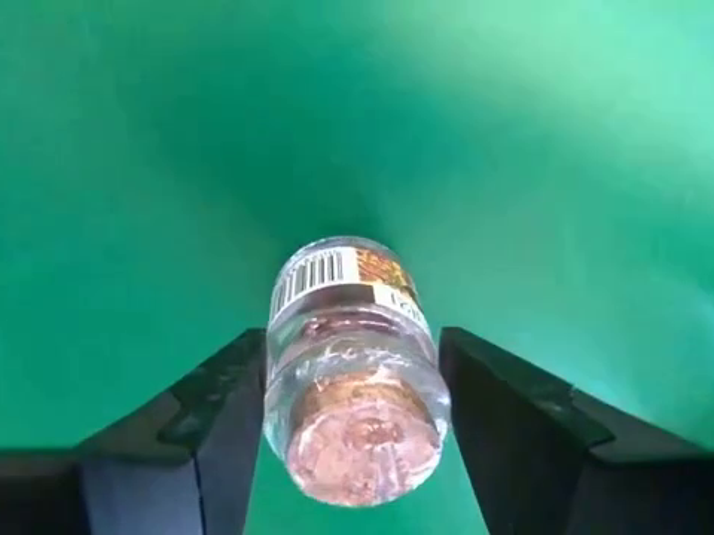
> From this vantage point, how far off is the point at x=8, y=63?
0.100 m
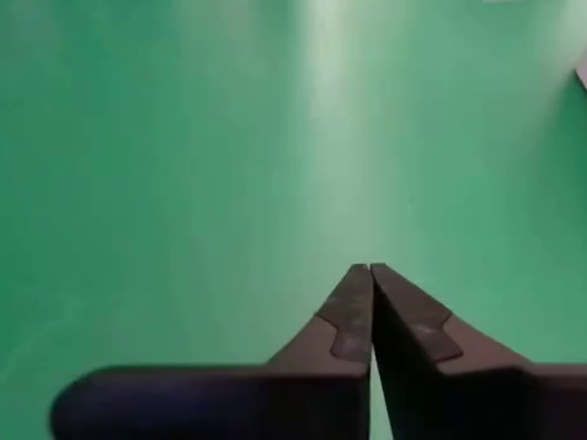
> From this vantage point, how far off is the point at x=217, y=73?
0.317 m
